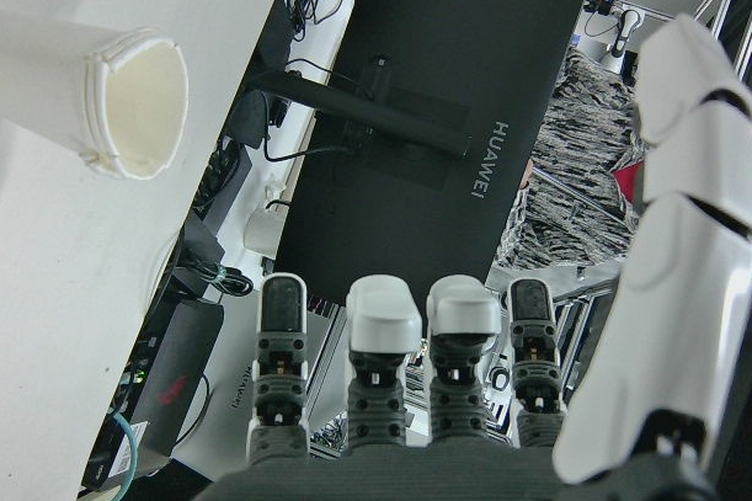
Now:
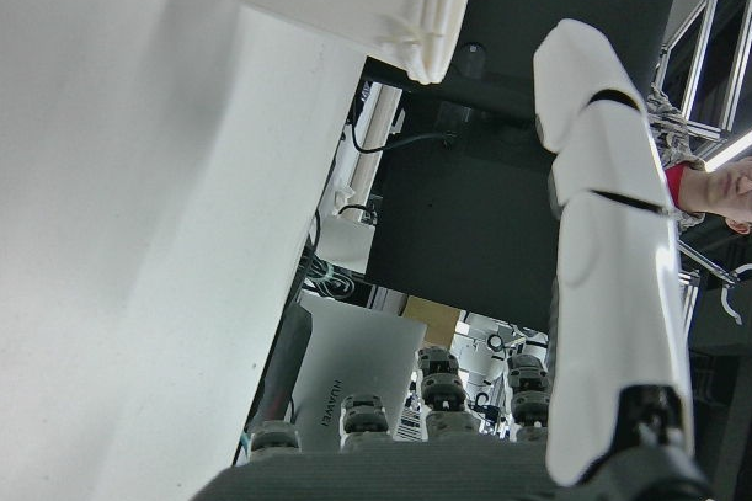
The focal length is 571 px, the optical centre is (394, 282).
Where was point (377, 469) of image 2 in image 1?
on the gripper
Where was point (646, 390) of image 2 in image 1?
on the gripper
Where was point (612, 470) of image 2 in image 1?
on the gripper
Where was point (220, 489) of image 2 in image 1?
on the gripper
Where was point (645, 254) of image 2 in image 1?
moved
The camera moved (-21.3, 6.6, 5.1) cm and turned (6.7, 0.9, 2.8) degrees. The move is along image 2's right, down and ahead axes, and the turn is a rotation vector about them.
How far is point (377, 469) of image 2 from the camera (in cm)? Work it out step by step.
Same point in image 1: it moves with the camera, so can't triangulate
Depth ≈ 11.1 cm
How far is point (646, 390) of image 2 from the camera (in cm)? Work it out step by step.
Same point in image 1: it moves with the camera, so can't triangulate
Depth ≈ 9.4 cm
